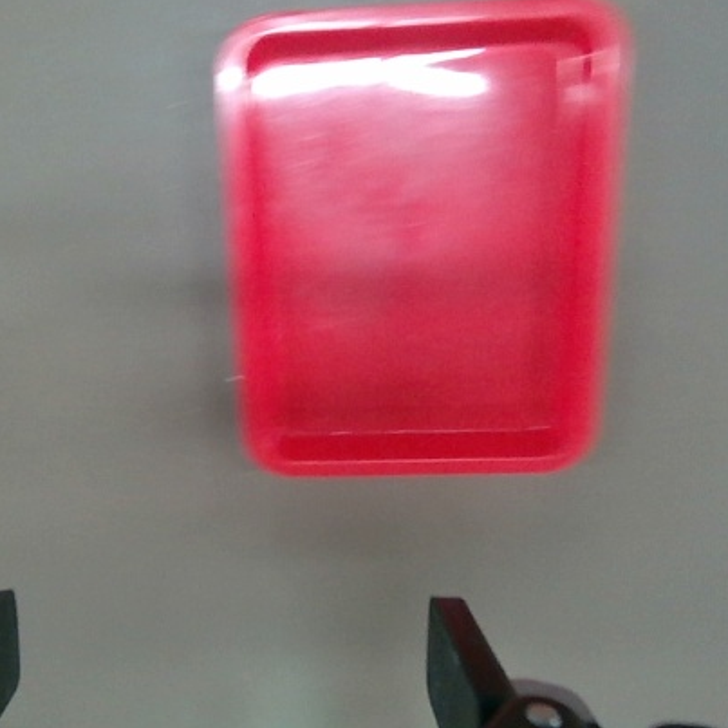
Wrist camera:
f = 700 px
Query: Horizontal alignment with the red tray at [421, 154] requires moving which way, left or right?
Result: right
Query: How far forward, along the gripper's axis, is the red tray at [421, 154] from the tips of the jaws (millimeters)?
Result: 358 mm
Query: wrist cam: the red tray at [421, 154] above or below the jaws' center line, how far
Give it in millimeters.
Result: 165 mm up
